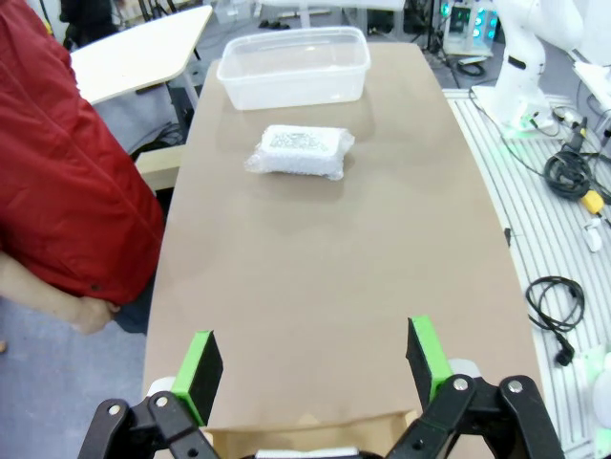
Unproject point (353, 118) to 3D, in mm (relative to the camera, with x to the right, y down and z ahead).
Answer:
(97, -249, 707)

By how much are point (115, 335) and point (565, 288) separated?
1.769 metres

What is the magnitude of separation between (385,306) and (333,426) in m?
0.188

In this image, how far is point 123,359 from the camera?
1404 mm

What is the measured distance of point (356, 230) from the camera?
56.3 cm

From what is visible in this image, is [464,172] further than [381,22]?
No

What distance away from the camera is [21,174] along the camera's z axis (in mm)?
410

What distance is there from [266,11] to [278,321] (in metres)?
3.518

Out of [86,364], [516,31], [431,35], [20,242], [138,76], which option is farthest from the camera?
[431,35]

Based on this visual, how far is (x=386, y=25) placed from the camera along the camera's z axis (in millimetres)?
2436

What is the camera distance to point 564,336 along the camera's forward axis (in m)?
0.542

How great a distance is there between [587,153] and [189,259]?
108.7 cm

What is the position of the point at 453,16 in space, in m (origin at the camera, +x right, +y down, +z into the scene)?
(1.154, -1.728, 2.198)

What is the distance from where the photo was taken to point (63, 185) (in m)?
0.492

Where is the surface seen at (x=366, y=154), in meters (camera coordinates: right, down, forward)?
(0.111, -0.155, 0.651)

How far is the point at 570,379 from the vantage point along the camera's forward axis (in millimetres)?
499

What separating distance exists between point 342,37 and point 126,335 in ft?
5.055

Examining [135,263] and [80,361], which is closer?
[135,263]

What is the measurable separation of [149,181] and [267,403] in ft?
4.990

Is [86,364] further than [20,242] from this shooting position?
Yes

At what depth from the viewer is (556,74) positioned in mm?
2069

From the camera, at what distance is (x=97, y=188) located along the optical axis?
554 mm

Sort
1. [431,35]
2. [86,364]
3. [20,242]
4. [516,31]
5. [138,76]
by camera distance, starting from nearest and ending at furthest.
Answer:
[20,242]
[516,31]
[138,76]
[86,364]
[431,35]
